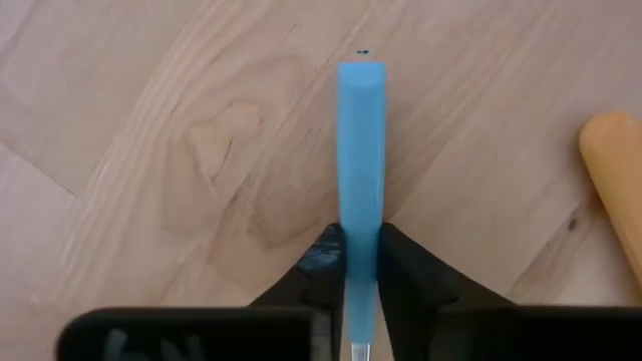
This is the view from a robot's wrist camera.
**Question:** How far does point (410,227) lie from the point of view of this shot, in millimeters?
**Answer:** 106 millimeters.

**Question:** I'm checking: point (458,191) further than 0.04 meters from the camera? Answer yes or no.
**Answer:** Yes.

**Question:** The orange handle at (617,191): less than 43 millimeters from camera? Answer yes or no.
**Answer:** No.

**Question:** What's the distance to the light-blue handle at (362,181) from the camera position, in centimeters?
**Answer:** 9.5 centimeters from the camera.

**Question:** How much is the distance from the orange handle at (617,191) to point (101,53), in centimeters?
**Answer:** Straight line: 17.0 centimeters.

